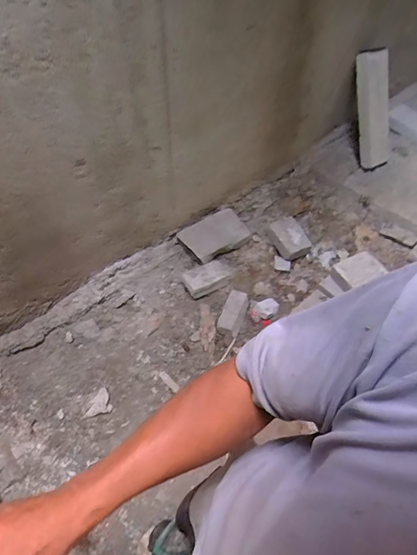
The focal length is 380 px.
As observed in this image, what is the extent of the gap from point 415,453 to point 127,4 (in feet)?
3.585

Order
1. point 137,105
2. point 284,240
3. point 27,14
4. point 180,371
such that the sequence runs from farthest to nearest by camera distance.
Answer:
point 284,240
point 180,371
point 137,105
point 27,14

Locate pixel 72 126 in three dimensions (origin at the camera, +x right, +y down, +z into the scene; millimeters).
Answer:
(-380, -422, 1075)

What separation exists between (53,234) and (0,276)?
0.728ft

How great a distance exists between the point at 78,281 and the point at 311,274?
1.034 metres

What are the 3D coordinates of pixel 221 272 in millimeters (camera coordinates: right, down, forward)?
(59, -23, 1710)

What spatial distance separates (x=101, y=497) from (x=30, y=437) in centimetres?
112.1

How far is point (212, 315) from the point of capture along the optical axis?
1614mm

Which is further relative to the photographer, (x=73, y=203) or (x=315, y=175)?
(x=315, y=175)

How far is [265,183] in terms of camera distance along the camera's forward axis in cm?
197.9

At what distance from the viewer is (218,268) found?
1.705m

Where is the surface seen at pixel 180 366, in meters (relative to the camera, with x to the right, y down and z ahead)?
(-0.111, 0.354, 1.535)

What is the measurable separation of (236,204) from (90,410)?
1156mm

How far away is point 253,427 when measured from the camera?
39.0 cm

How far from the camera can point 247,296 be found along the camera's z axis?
1696mm

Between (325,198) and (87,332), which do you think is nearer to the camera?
(87,332)

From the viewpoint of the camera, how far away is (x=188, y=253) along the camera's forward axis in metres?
1.761

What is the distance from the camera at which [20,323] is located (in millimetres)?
1475

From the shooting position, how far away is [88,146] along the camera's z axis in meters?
1.166

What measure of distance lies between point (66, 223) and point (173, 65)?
630 millimetres

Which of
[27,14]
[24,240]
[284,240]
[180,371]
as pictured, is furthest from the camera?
[284,240]

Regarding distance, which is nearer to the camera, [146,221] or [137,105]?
[137,105]

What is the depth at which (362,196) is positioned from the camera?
2048mm
